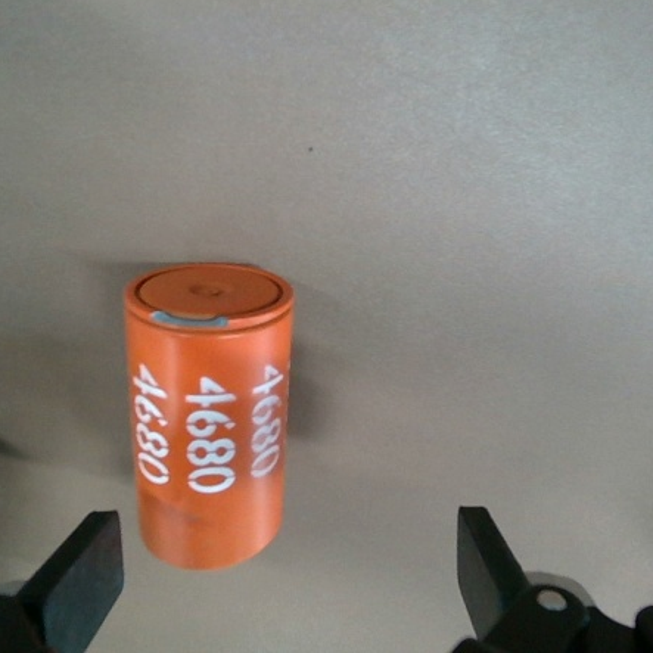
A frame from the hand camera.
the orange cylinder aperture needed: 0.043 meters.
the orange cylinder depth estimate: 0.142 meters.
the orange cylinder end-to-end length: 0.090 meters.
